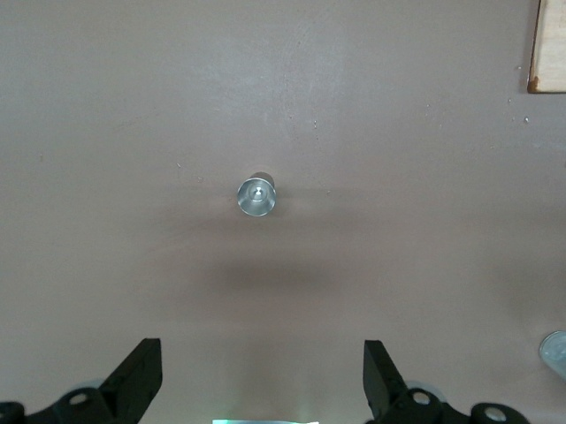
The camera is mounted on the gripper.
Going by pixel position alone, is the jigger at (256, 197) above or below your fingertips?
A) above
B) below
A) above
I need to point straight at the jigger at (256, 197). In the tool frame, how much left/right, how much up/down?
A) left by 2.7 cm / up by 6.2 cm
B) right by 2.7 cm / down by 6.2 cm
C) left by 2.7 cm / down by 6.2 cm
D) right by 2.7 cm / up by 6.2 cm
A) left by 2.7 cm / up by 6.2 cm
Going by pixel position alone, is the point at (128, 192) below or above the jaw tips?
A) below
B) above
B) above
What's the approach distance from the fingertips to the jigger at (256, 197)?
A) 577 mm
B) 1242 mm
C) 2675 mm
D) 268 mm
D) 268 mm
